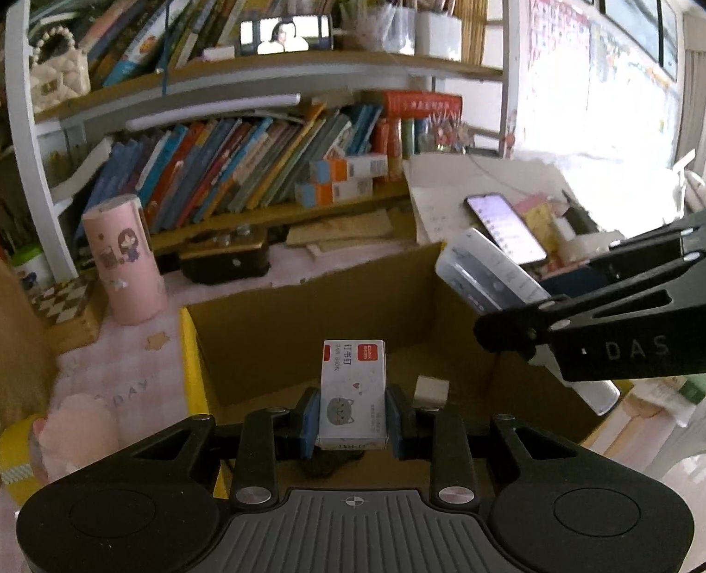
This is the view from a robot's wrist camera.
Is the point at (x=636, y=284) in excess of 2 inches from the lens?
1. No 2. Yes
2

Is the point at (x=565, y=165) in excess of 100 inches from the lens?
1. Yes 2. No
2

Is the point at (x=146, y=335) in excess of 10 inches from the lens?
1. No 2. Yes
2

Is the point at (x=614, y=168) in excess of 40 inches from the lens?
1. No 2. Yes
2

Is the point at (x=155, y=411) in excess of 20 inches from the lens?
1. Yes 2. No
2

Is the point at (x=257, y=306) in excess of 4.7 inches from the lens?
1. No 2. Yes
2

